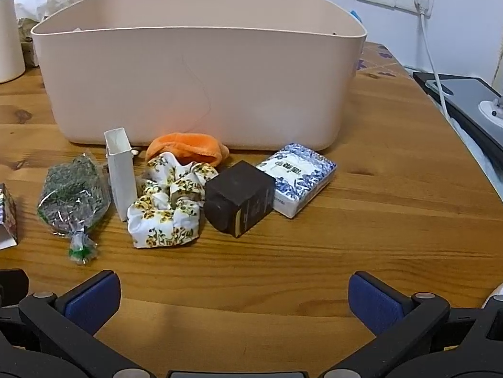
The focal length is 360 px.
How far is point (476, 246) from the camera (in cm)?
24.7
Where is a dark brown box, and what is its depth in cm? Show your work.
Position in the image: (239, 202)
Opposite edges: (209, 222), (266, 173)
Apparent span = sqrt((266 - 209)**2 + (222 - 173)**2) = 75 px
Real span ~ 5.2 cm
Distance from the camera = focal length * real span / apparent span = 360 * 5.2 / 75 = 25.0 cm
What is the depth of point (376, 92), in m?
0.460
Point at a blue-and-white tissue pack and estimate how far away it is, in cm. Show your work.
Position in the image: (297, 176)
Opposite edges: (273, 154), (314, 197)
Apparent span = sqrt((314 - 273)**2 + (197 - 154)**2) = 59 px
Real span ~ 4.7 cm
Distance from the camera = focal length * real span / apparent span = 360 * 4.7 / 59 = 28.7 cm
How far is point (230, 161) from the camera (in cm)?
31.4
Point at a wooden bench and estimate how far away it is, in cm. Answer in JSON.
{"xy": [409, 190], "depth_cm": 29.8}
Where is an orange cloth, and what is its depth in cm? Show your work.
Position in the image: (189, 147)
Opposite edges: (149, 146), (229, 151)
Apparent span = sqrt((229 - 149)**2 + (151 - 146)**2) = 80 px
Real span ~ 6.6 cm
Distance from the camera = focal length * real span / apparent span = 360 * 6.6 / 80 = 29.7 cm
